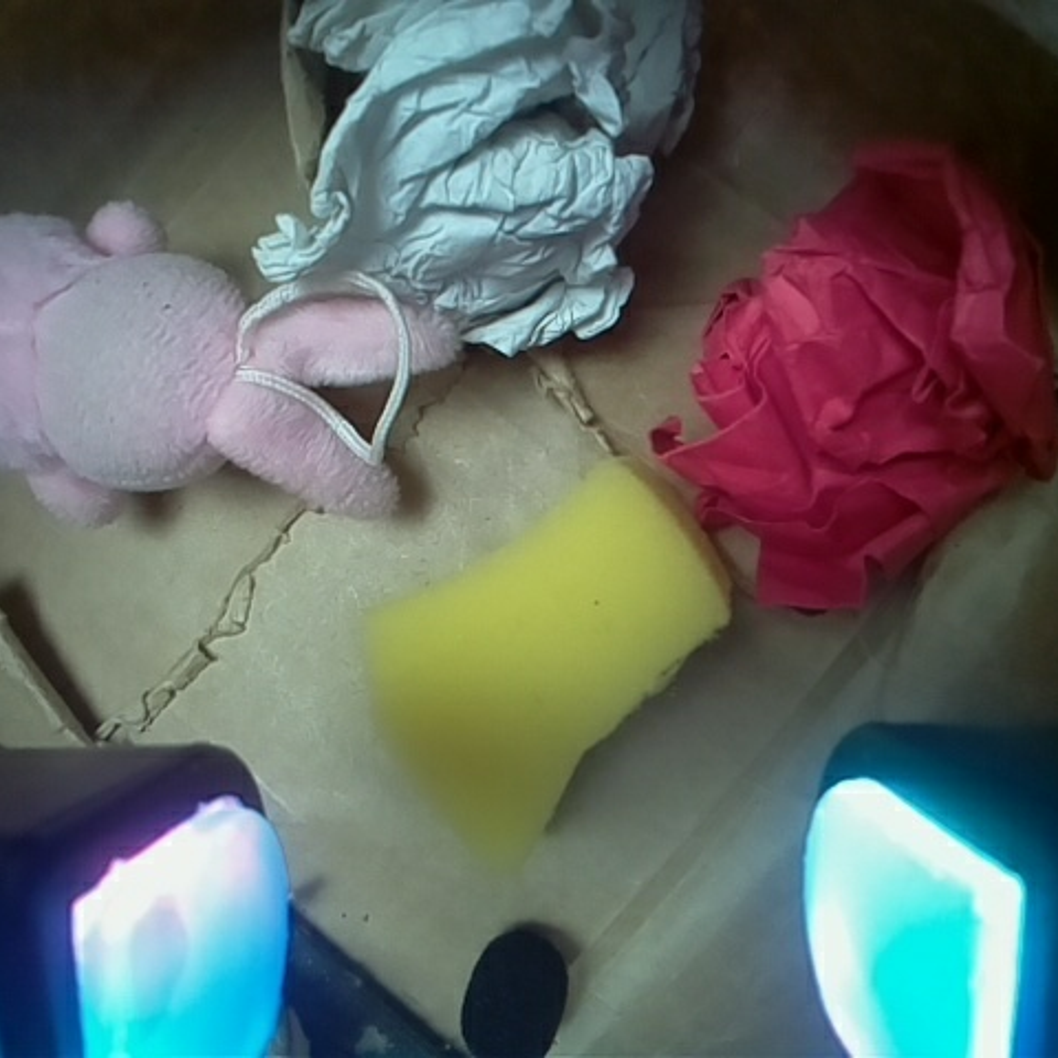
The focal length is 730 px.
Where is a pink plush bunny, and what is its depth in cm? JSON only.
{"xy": [122, 375], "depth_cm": 10.0}
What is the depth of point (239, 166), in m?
0.141
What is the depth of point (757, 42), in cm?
11.8
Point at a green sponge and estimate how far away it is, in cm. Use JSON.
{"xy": [541, 649], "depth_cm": 9.9}
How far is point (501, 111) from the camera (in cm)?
8.0
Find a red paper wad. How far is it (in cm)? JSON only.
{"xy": [880, 406], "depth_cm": 9.5}
